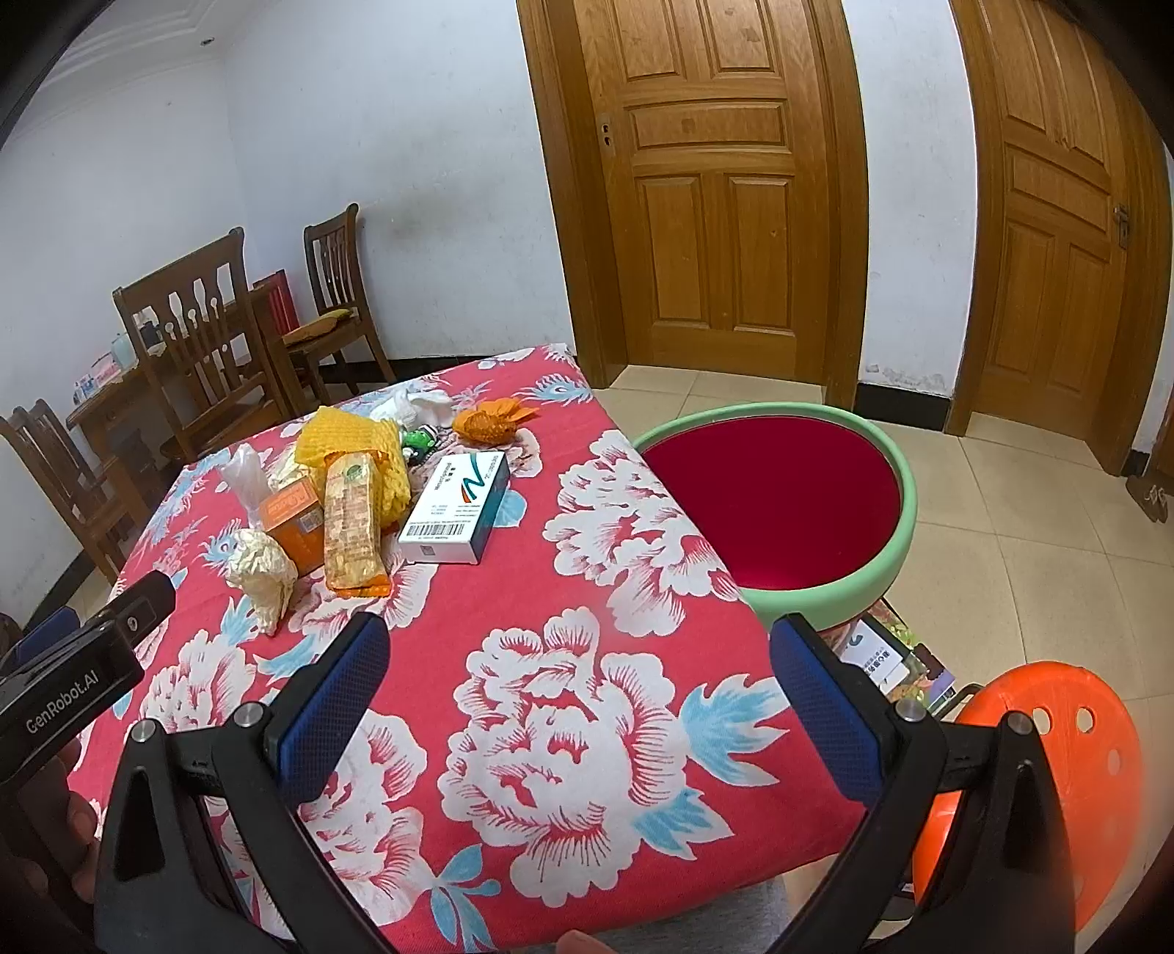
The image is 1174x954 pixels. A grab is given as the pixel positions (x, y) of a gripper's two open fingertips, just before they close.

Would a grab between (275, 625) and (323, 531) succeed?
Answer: No

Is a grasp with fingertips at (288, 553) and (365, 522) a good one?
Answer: No

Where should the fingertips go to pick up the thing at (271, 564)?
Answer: [[234, 590], [303, 564]]

